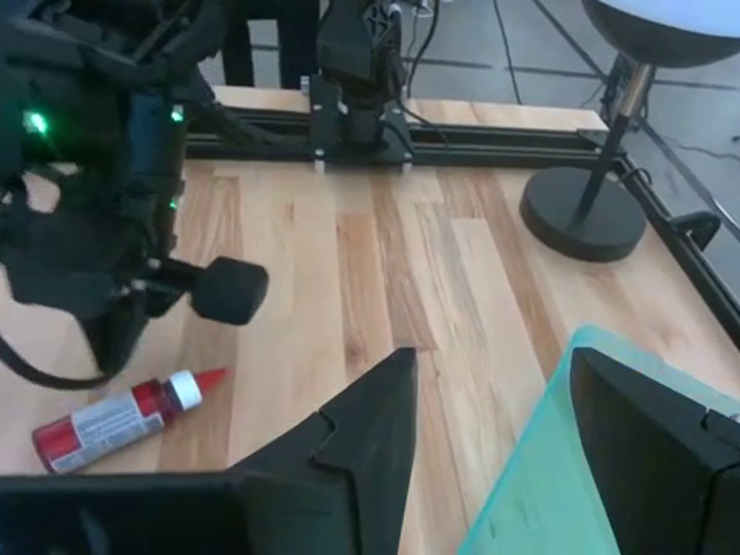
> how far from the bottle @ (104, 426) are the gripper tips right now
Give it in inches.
Roughly 12.7 inches
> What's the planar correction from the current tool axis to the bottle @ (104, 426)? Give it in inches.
9.2 inches to the left, 5.7 inches down
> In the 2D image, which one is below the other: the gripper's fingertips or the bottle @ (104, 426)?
The bottle @ (104, 426)
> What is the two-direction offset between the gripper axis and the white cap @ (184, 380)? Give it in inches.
7.9 inches to the left, 5.4 inches down
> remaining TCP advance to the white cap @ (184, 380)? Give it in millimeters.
Roughly 214 millimeters
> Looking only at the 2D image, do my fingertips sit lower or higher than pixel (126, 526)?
Higher
